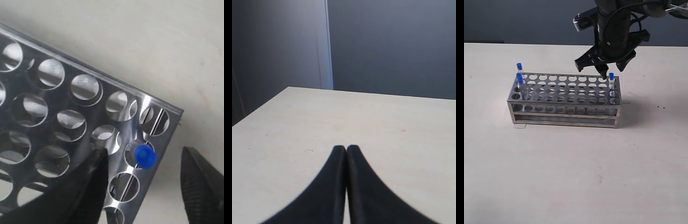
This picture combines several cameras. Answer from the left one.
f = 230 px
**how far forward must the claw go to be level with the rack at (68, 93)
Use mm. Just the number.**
41

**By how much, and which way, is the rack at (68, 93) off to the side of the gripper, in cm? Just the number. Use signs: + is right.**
-5.0

